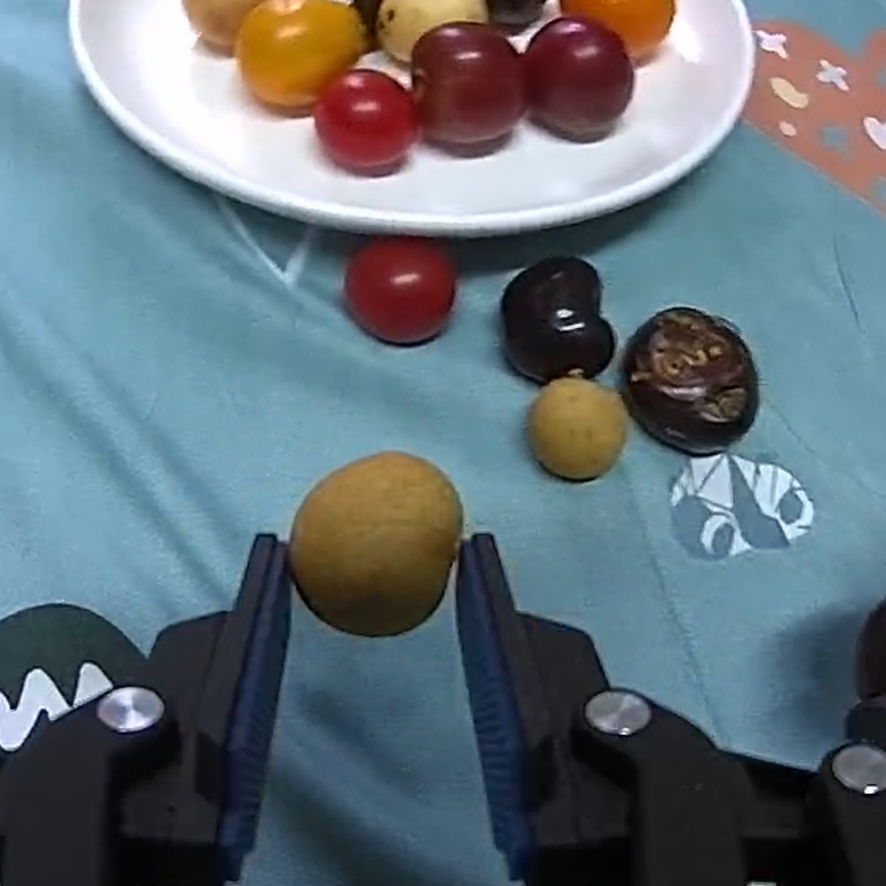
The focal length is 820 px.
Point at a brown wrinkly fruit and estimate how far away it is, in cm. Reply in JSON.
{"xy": [692, 379], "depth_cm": 21.5}
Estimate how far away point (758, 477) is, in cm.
22.1
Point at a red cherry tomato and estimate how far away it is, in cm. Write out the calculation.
Pixel: (400, 288)
Edges: (343, 291), (457, 291)
Span in the image = 457 - 343 = 114 px
Actual span ≈ 3.1 cm
Depth = focal length · actual span / span in the image = 820 · 3.1 / 114 = 22.3 cm
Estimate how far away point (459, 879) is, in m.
0.16
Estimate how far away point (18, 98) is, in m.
0.28
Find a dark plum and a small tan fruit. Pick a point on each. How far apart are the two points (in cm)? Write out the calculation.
Dark plum: at (554, 319), depth ≈ 22.0 cm
Small tan fruit: at (578, 428), depth ≈ 20.5 cm
Difference in the image plane ≈ 2.9 cm
Depth difference = 22.0 - 20.5 = 1.5 cm
Total distance = √(difference in the image plane² + depth difference²) = √(2.9² + 1.5²) = 3.3 cm
